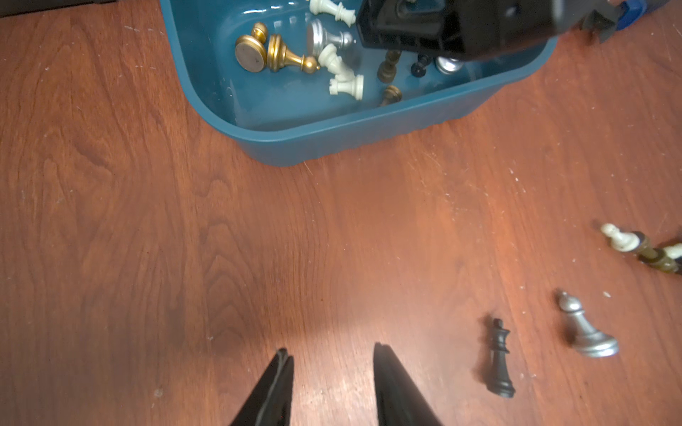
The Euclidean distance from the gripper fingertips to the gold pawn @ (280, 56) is 8.0 inches.
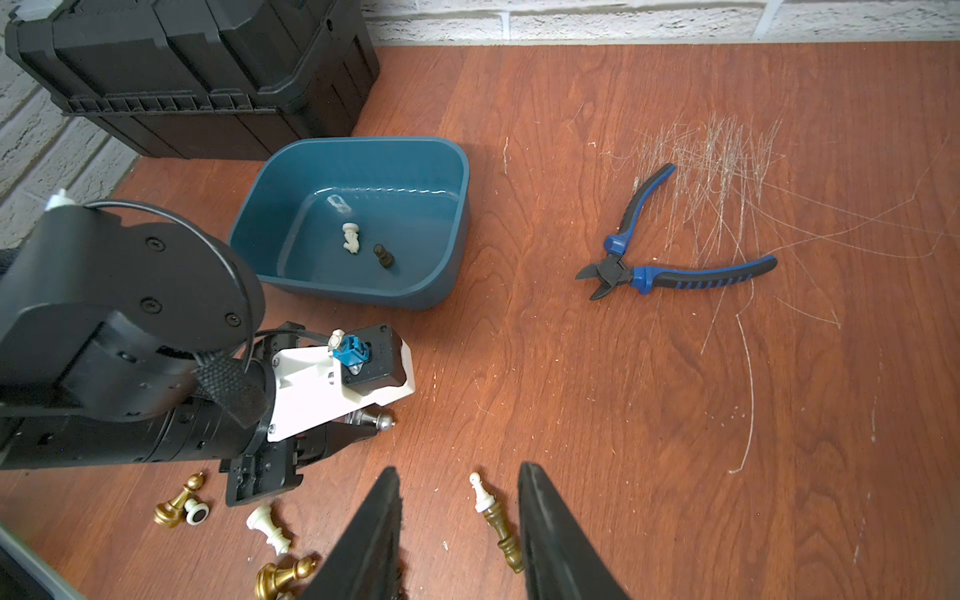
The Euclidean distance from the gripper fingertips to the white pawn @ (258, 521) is 11.3 inches.
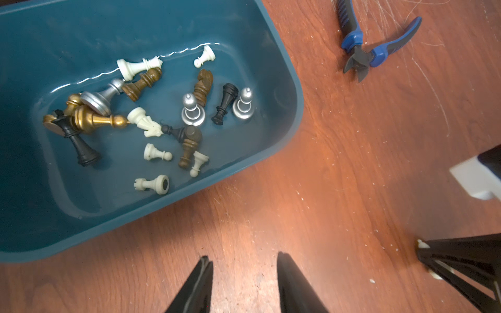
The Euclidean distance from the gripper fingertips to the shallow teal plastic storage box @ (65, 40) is 8.6 inches.
